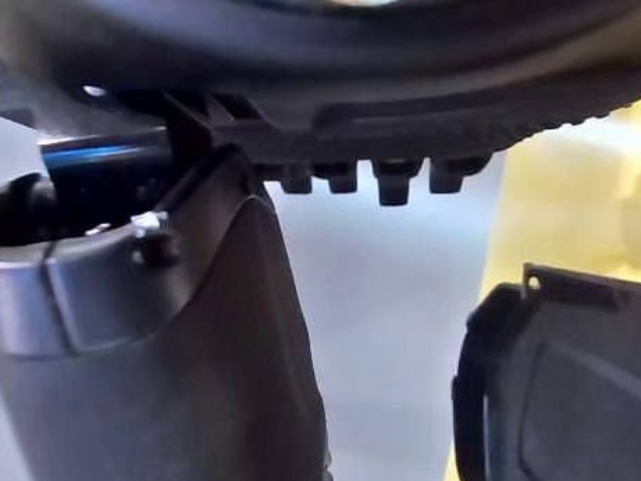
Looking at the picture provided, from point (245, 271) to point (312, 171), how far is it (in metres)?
0.06

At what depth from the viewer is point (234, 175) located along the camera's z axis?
67mm

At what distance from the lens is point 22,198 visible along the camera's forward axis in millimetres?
62

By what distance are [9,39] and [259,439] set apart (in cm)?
6.7

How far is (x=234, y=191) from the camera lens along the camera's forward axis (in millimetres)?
67

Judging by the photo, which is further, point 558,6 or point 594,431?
point 594,431

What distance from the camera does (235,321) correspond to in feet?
0.20

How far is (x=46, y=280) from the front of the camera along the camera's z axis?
0.156 ft

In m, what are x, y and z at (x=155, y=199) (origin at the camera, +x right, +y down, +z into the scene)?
(-0.025, -0.006, 0.063)

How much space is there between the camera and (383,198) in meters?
0.13

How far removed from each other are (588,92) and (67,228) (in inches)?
3.14

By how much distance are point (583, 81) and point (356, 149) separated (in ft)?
0.14

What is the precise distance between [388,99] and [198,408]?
5.0 cm

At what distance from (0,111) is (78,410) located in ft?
0.16

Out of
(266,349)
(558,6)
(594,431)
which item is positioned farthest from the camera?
(594,431)

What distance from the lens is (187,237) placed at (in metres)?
0.06

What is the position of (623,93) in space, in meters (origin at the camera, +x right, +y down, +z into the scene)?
(0.046, -0.022, 0.063)

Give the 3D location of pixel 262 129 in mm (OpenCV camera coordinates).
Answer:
(-11, -20, 77)

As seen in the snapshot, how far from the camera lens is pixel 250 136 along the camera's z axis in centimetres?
8.0

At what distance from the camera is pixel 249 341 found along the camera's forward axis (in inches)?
2.54

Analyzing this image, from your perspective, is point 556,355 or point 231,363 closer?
point 231,363

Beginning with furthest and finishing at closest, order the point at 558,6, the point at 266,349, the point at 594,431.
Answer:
1. the point at 594,431
2. the point at 266,349
3. the point at 558,6
